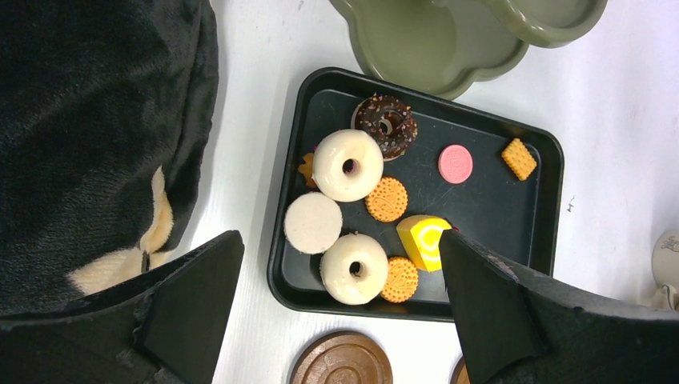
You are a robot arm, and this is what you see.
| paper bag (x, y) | Not in frame. |
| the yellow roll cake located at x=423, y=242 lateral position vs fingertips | Right 0.084 m. |
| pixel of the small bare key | Small bare key not found. |
